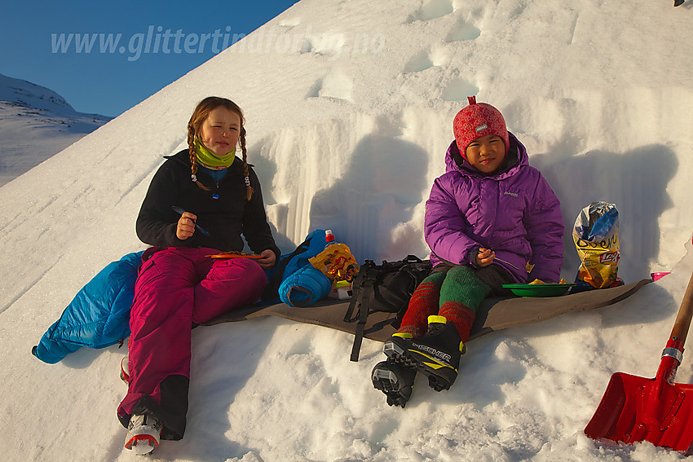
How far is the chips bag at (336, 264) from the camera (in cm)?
273.4
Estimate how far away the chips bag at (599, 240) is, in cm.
218.8
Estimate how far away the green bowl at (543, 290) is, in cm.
210.2
